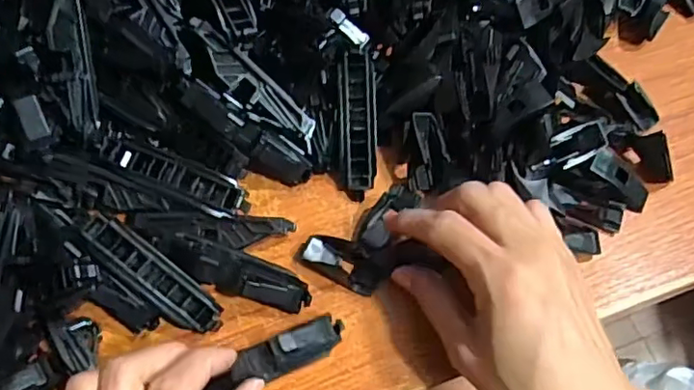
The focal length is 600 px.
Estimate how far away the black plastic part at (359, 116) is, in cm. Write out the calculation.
Edges: (356, 50), (359, 202)
True size ≈ 8.2 cm
Size in the image = sqrt((359 - 356)^2 + (202 - 50)^2) = 152 px
Distance from the camera = focal length * true size / size in the image = 600 * 8.2 / 152 = 32.4 cm
